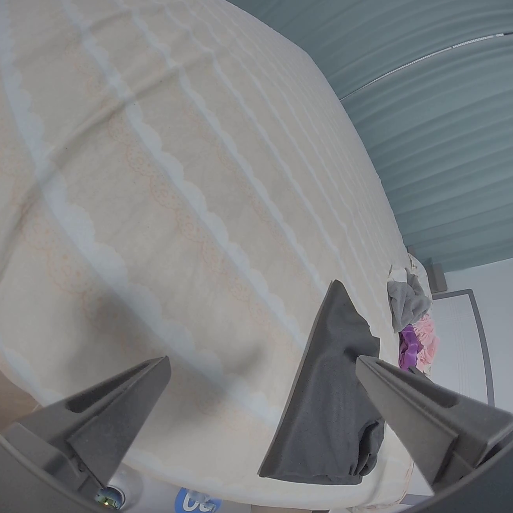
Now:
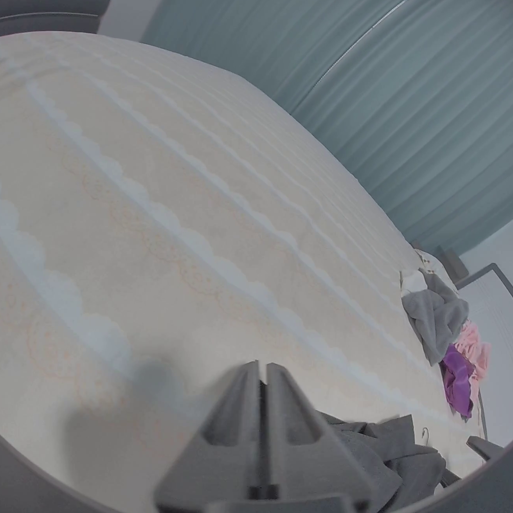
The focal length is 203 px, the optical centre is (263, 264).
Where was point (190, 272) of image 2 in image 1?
[319, 236]
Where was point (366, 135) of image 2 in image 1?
[399, 143]
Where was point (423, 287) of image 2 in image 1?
[403, 280]
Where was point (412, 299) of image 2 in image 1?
[393, 285]
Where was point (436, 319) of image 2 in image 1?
[405, 302]
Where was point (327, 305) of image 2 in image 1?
[354, 266]
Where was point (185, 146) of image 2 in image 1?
[307, 159]
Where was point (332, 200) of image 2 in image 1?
[362, 203]
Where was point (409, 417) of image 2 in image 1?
[379, 339]
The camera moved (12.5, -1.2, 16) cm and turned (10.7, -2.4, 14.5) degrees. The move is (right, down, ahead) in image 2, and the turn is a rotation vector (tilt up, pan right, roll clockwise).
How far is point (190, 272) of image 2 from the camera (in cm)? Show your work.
Match in image 1: (319, 236)
Lens distortion: small
Without the rotation = (319, 236) rotated by (-10.7, 2.4, -14.5) degrees = (323, 259)
Parallax in x = 323 − 190 = 133 px
Pixels from centre = 323 − 263 = 60 px
Depth = (focal length × move right − pixels from centre × move ahead) / parallax = (203 × 12.5 − 60 × 16) / 133 = (2537.5 − 960) / 133 = 1577.5 / 133 = 11.9 cm
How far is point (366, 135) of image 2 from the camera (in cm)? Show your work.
Match in image 1: (399, 143)
Lens distortion: too large to triangulate
Depth ≈ 110.4 cm
